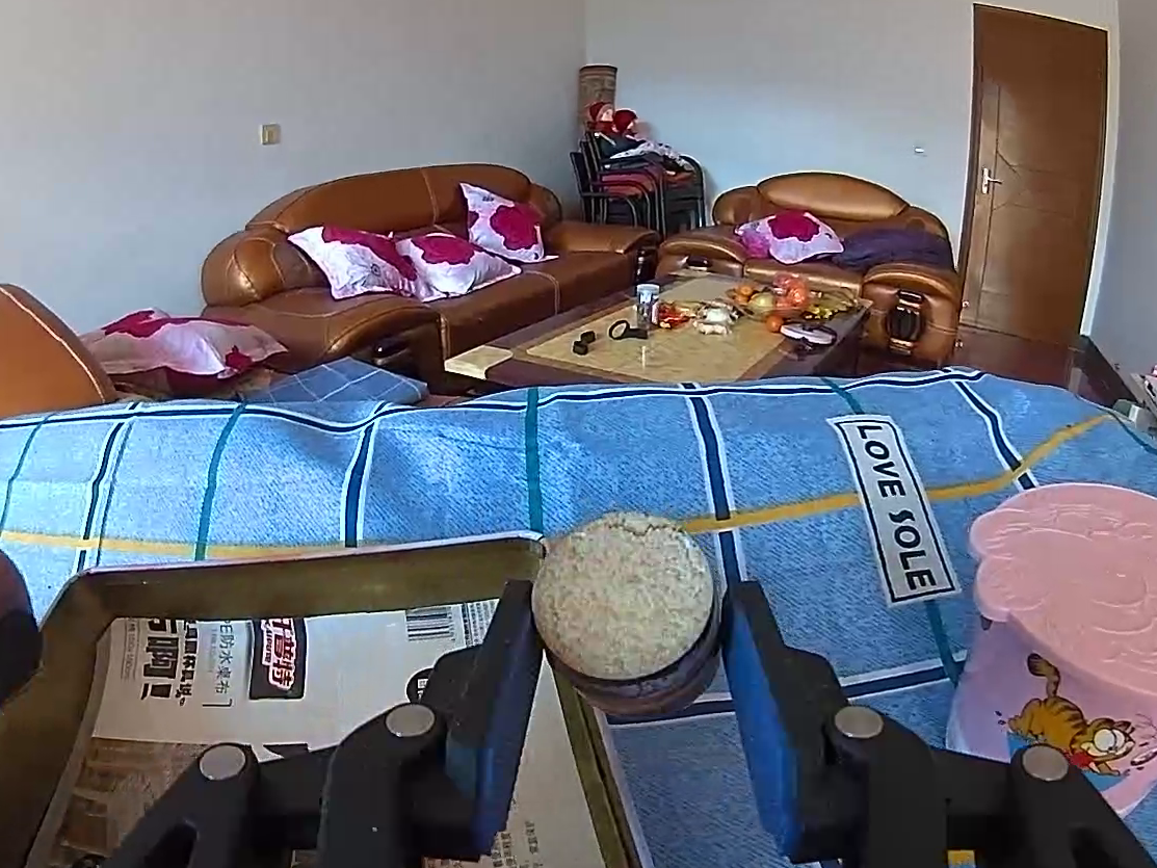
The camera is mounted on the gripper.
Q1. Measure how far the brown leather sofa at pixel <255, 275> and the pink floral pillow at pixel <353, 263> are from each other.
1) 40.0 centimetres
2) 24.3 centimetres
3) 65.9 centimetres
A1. 1

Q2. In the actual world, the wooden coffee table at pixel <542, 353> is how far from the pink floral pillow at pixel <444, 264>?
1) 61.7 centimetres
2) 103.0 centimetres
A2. 2

